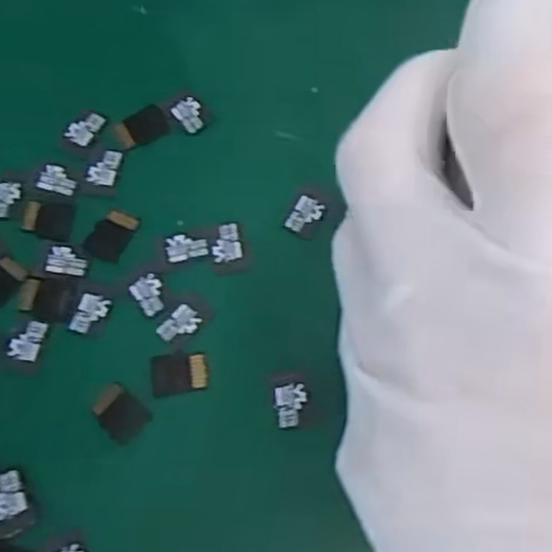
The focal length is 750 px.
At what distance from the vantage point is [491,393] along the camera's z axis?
111 mm

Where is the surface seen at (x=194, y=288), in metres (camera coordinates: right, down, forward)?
(-0.022, 0.003, 0.216)

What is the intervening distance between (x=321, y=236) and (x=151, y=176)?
5.5cm

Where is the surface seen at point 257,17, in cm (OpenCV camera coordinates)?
(-0.5, -8.0, 23.2)

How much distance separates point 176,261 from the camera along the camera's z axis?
0.717ft

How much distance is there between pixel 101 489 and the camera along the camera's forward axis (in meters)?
0.20

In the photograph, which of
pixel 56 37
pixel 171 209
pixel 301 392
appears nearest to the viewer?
pixel 301 392

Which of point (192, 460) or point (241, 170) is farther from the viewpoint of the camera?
point (241, 170)

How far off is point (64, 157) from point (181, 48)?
48mm

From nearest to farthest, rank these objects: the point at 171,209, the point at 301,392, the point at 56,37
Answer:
the point at 301,392
the point at 171,209
the point at 56,37

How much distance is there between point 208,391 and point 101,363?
30 mm

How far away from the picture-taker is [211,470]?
0.659 feet

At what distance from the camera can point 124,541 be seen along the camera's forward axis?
0.20 metres

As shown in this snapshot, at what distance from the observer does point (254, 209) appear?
0.22 metres

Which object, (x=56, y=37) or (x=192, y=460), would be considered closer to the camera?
(x=192, y=460)

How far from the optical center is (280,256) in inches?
8.43

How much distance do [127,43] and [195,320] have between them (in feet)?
0.31

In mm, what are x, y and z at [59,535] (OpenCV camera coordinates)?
(-53, 65, 203)

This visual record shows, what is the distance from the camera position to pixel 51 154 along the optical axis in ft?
0.77

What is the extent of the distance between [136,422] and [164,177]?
71 mm

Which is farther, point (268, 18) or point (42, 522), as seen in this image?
point (268, 18)

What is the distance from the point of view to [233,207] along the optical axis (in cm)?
22.1

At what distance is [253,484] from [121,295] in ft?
0.21
